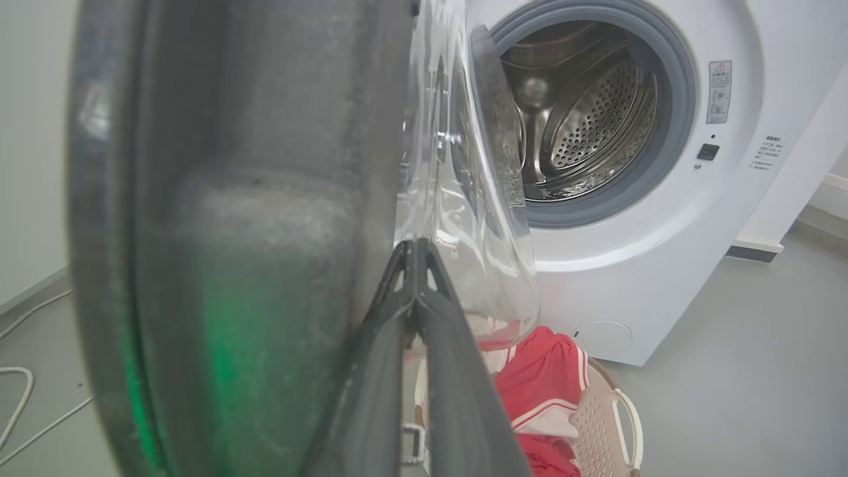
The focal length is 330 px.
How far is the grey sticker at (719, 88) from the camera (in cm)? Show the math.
Real size ~ 8.0 cm
Opposite edges: (718, 122), (720, 61)
Size in pixels = sqrt((720 - 718)**2 + (122 - 61)**2) = 61 px
Distance = focal length * real size / size in pixels = 330 * 8.0 / 61 = 43.3 cm
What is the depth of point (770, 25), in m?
0.351
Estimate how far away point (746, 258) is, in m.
1.087
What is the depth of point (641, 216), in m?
0.521
